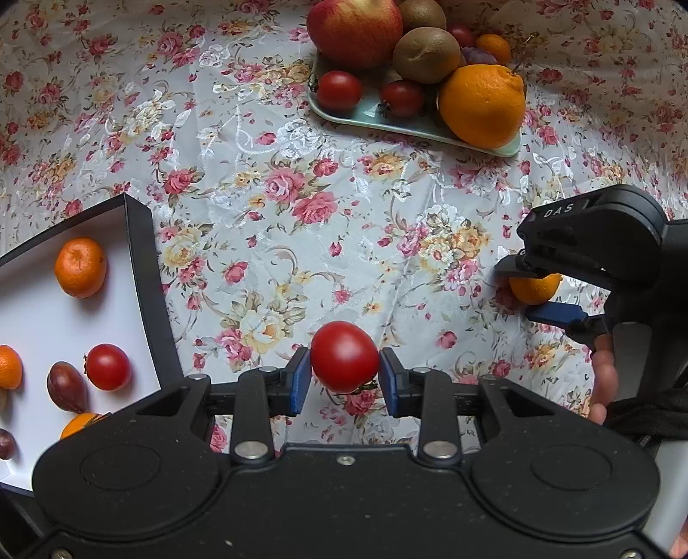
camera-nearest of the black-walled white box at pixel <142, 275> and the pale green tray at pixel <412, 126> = The black-walled white box.
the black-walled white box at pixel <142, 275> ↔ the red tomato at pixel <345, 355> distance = 0.13 m.
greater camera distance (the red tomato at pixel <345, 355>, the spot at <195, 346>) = The spot at <195, 346>.
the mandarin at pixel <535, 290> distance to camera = 0.20 m.
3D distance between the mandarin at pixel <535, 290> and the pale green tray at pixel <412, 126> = 0.15 m.
